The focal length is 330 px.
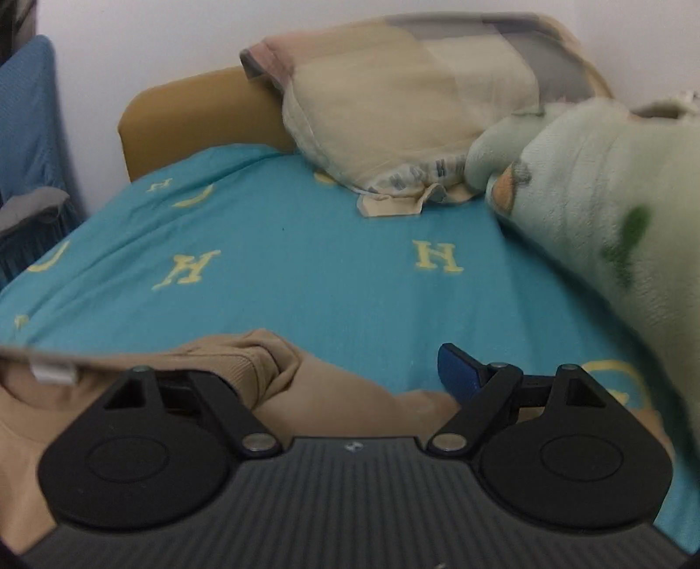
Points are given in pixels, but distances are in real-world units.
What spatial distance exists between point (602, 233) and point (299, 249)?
0.687 ft

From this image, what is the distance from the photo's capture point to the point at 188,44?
0.538 m

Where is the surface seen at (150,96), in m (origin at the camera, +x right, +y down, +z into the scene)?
(-0.456, -0.388, 0.541)

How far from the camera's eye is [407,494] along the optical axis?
0.142 ft

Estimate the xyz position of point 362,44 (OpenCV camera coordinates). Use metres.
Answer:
(0.011, -0.345, 0.410)

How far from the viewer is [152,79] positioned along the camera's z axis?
56.7 cm

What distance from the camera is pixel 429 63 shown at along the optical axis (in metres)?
0.389

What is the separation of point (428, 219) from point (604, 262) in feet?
0.564

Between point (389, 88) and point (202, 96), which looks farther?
point (202, 96)

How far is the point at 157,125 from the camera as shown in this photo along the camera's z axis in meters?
0.513

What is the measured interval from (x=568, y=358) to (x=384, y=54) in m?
0.447

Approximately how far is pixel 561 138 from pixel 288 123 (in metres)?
0.336

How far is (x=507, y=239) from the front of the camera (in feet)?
0.870

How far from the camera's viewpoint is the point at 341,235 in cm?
26.5

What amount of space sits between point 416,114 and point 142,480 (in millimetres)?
401

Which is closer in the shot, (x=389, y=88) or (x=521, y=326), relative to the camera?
(x=521, y=326)

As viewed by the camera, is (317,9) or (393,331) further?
(317,9)

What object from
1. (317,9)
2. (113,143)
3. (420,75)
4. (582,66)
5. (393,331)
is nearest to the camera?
(393,331)

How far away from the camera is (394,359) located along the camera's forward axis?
5.89 inches

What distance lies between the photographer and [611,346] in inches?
6.12

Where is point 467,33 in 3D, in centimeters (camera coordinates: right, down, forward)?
(19.4, -41.5, 43.1)

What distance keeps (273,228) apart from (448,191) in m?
0.194

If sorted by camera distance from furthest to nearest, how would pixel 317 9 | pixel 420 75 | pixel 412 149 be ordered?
pixel 317 9 > pixel 420 75 > pixel 412 149
